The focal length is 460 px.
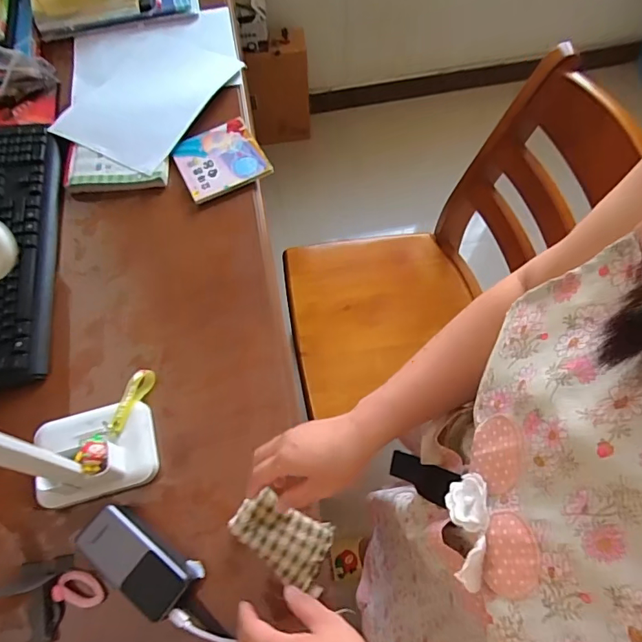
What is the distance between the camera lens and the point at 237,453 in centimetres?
57.0

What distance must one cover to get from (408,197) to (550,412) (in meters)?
2.169

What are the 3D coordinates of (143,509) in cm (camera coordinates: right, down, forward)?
(-21.6, 22.8, 53.8)

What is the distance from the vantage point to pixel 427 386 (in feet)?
1.331

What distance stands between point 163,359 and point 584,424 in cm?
52.8

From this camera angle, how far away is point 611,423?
0.695ft

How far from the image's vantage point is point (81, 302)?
26.04 inches

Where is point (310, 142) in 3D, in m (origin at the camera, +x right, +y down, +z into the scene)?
(-0.045, -0.728, 1.897)

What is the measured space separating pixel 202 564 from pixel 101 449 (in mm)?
176

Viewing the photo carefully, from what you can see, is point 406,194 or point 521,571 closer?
point 521,571

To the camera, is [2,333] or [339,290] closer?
[2,333]

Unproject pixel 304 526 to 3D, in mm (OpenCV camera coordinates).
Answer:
(-20, 236, 514)

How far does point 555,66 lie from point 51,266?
2.640 feet

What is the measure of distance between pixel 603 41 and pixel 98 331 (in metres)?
1.948

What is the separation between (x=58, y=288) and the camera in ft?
2.200

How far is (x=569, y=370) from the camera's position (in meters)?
0.246

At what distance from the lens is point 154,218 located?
0.731m

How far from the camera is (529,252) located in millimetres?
925

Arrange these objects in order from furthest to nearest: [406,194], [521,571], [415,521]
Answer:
[406,194] → [415,521] → [521,571]

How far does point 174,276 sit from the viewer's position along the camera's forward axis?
69.1 centimetres

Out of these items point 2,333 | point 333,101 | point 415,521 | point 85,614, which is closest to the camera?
point 415,521

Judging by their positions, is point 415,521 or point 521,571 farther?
point 415,521

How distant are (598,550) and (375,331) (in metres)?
0.786
